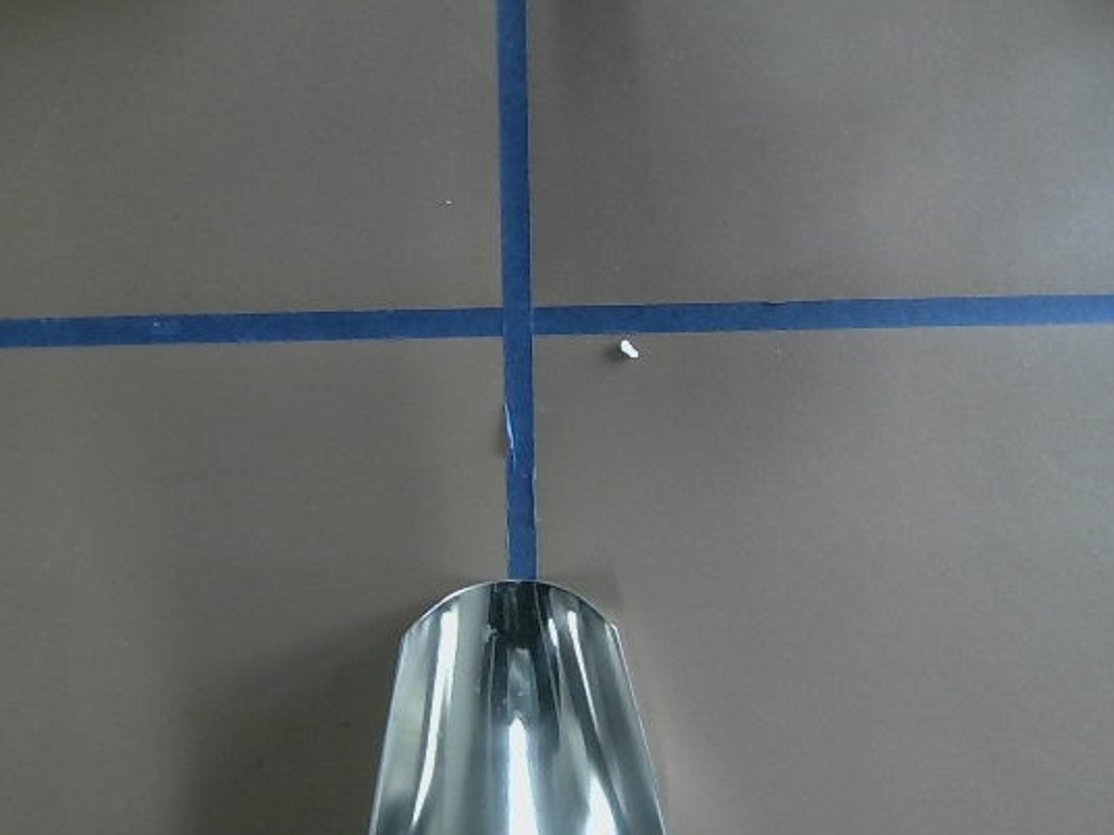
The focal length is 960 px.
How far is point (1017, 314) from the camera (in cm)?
33.2
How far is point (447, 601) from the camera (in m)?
0.319
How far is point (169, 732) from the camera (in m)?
0.329
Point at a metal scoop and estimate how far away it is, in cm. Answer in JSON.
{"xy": [518, 798], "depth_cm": 30.6}
